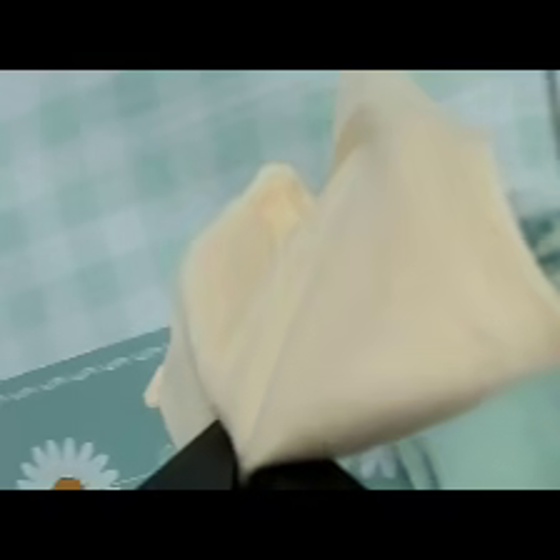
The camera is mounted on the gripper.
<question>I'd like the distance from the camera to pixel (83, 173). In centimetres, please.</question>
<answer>55.4</answer>
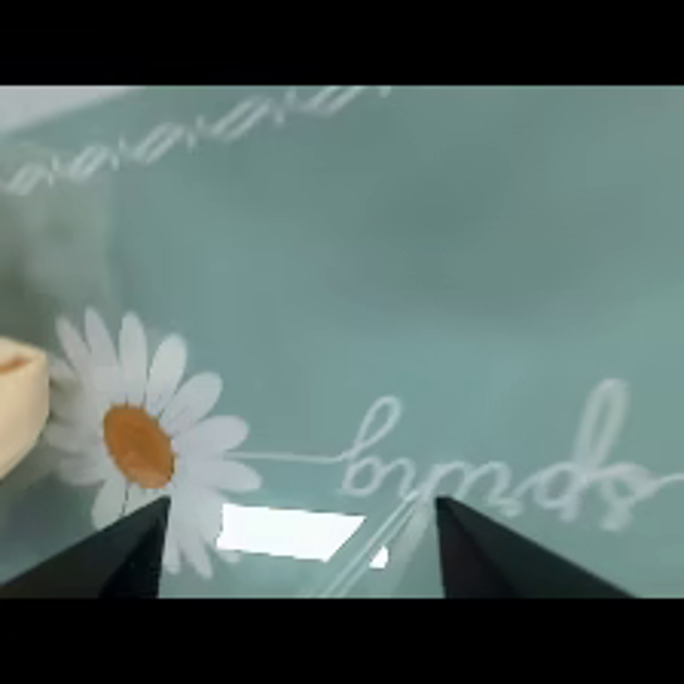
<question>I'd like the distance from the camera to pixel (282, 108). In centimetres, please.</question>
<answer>20.7</answer>
